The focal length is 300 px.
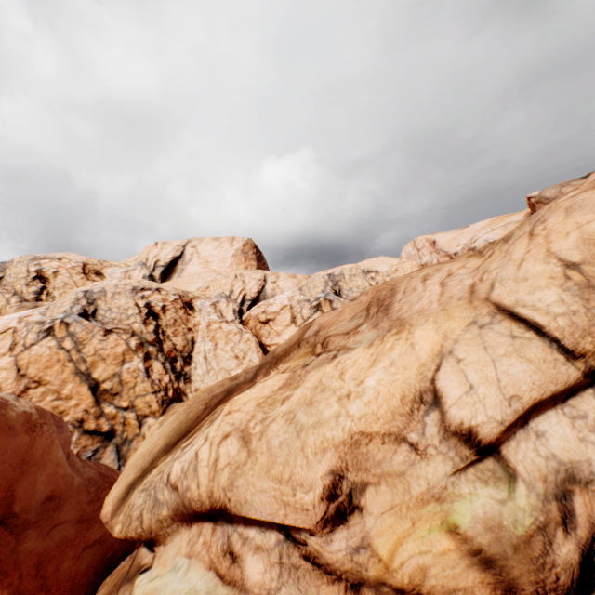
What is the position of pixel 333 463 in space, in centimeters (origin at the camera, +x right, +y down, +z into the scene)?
(61, 281, 504)

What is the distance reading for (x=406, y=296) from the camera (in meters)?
8.30

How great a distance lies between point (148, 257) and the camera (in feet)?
241

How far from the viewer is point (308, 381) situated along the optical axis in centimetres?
572

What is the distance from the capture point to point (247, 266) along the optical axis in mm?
71438

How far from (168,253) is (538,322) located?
256ft

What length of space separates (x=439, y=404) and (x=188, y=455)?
5212mm

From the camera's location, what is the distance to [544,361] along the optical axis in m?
5.11

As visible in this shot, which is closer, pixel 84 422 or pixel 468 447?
pixel 468 447

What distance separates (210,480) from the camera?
5258 millimetres

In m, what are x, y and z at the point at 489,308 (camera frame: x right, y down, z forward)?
(3.89, 0.22, 6.02)

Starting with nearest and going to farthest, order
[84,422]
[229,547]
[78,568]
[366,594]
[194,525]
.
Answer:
1. [366,594]
2. [229,547]
3. [194,525]
4. [78,568]
5. [84,422]

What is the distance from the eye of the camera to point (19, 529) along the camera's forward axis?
26.4 feet

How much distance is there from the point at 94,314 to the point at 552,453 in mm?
34207

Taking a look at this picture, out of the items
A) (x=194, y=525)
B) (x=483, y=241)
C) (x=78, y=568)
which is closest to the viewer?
(x=194, y=525)

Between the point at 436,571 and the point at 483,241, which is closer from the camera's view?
the point at 436,571

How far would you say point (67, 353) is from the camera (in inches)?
1037

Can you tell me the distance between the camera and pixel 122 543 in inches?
432

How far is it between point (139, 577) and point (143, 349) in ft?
81.6

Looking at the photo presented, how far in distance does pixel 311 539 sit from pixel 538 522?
3.46 metres

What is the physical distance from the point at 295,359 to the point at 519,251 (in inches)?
260

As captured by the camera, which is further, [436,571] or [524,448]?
[524,448]

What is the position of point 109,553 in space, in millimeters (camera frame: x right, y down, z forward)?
(-6595, 8973, 10422)
